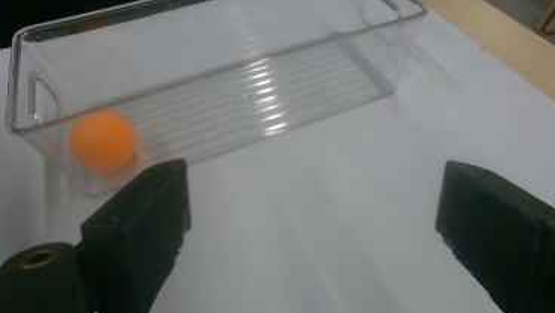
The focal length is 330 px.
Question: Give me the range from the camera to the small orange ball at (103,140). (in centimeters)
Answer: About 19.5 centimeters.

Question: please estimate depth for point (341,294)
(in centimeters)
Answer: About 18.5 centimeters.

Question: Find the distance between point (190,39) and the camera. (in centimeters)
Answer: About 26.8 centimeters.

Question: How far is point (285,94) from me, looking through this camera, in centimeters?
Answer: About 22.5 centimeters.

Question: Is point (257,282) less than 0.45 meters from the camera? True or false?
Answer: True.

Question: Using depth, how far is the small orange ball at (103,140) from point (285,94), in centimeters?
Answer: About 11.8 centimeters.

